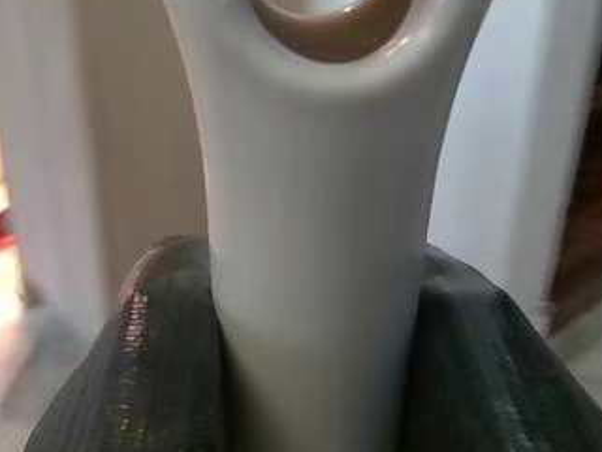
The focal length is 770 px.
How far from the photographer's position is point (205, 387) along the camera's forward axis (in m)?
0.065

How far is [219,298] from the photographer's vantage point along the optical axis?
72mm

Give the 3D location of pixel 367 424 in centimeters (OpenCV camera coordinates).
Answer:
(0.7, 2.0, 7.7)

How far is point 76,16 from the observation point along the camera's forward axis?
3.230 ft

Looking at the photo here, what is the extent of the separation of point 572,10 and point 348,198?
1037mm

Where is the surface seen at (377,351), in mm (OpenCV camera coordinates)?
(7, 12, 72)

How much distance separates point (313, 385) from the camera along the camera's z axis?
71 millimetres

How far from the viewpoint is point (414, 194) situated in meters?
0.070

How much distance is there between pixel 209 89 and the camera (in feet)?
0.213

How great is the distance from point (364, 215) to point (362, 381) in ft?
0.057

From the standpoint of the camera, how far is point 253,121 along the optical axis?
6.3cm

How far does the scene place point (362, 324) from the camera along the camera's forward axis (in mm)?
69

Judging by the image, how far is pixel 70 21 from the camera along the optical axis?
989mm

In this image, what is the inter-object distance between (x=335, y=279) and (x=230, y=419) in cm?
2.0

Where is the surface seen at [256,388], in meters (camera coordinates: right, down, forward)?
(-0.004, 0.015, 0.072)
